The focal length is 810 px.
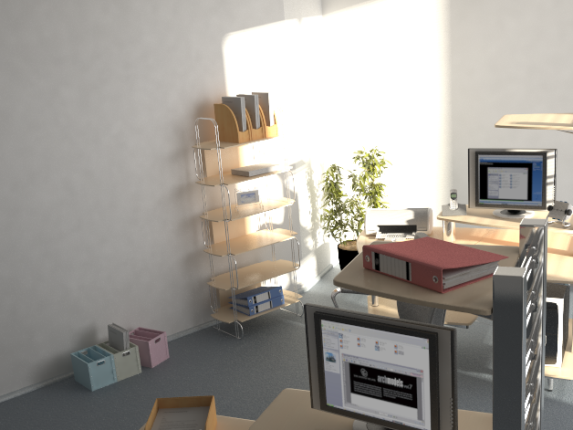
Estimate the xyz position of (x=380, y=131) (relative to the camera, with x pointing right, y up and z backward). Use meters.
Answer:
(0.79, 0.69, -6.89)

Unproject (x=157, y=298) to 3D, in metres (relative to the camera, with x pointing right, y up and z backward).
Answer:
(-0.92, -0.59, -5.72)

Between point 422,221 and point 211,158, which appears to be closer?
point 422,221

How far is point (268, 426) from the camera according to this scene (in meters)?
2.70

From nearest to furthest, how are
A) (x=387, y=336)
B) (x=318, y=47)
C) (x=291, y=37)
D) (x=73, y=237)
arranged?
(x=387, y=336) < (x=73, y=237) < (x=291, y=37) < (x=318, y=47)

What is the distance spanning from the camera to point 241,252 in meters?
5.63

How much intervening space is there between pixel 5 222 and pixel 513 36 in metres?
3.97

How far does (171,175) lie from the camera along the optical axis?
18.6 ft

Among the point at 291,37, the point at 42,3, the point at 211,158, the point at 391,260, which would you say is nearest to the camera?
the point at 391,260

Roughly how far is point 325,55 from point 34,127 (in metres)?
2.81

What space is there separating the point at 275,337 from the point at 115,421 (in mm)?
1448

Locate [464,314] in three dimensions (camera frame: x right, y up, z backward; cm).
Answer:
(113, -63, -515)

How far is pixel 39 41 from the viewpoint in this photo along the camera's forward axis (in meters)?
4.93

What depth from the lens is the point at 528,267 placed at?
7.72ft

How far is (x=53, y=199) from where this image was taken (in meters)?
5.11

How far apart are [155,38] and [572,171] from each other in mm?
3329

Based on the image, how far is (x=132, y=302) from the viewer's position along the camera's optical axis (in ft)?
18.4

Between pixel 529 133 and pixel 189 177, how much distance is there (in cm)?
270

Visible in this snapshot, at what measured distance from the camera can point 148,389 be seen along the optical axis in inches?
199

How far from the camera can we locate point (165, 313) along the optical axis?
19.0ft

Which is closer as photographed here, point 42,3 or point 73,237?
point 42,3

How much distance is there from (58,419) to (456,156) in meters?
3.78

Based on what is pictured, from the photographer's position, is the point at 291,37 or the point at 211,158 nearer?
the point at 211,158
